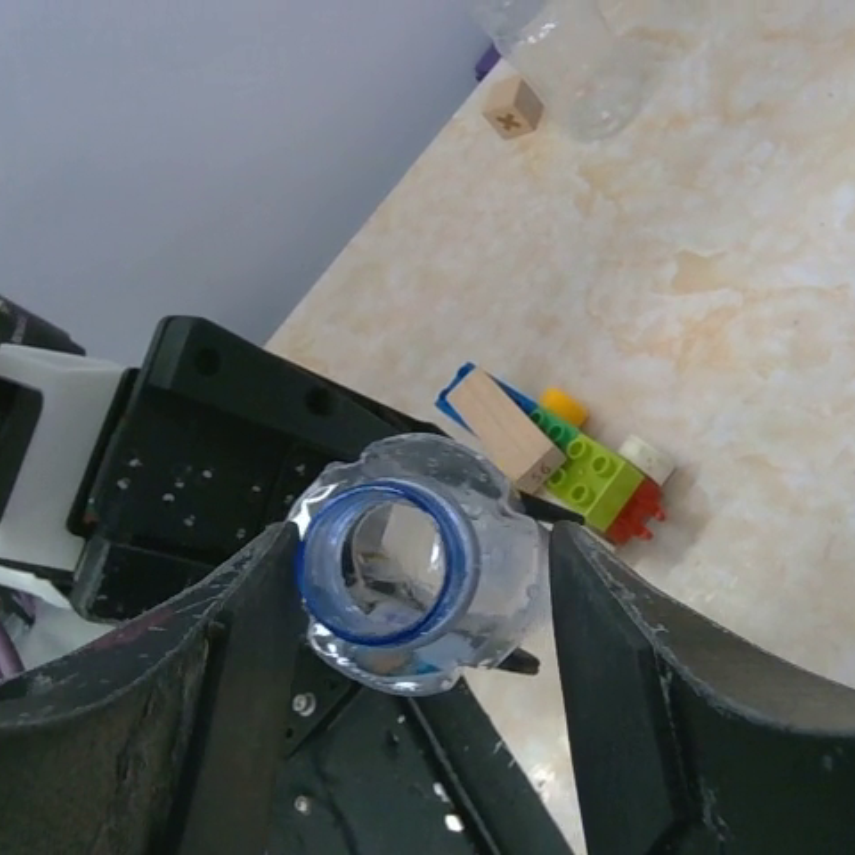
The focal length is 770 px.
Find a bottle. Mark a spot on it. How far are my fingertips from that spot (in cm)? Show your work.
Where the fingertips would meet: pixel (426, 539), depth: about 14.9 cm
Bottle: pixel (423, 547), depth: about 13.5 cm
Forward = object depth - fingertip depth = 13.5 - 14.9 = -1.4 cm
Right of the fingertips: about 0.0 cm
Down from the fingertips: about 0.0 cm
Distance = sqrt(forward^2 + right^2 + down^2) = sqrt((-1.4)^2 + 0.0^2 + 0.0^2) = 1.4 cm
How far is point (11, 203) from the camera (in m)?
0.589
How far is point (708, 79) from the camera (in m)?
0.483
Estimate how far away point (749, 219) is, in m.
0.417
